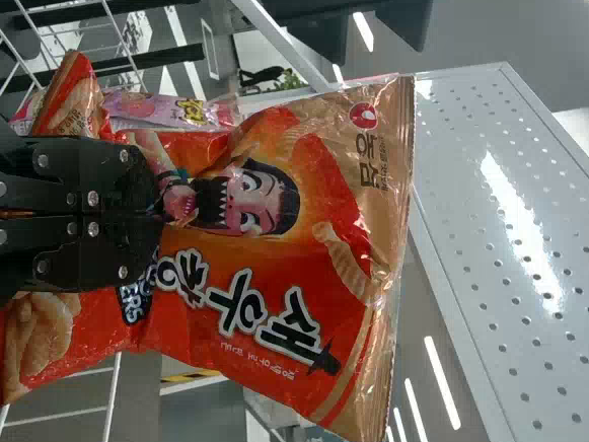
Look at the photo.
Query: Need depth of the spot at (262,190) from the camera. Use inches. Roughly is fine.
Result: Somewhere near 6 in.
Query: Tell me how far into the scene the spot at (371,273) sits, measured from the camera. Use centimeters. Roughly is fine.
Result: Close to 15 cm.
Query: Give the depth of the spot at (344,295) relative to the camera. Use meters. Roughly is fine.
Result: Roughly 0.16 m.
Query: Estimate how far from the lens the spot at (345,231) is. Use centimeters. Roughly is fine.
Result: Looks like 16 cm.
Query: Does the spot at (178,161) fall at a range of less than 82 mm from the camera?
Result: No.
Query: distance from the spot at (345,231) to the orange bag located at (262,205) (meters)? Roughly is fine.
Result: They're about 0.03 m apart.
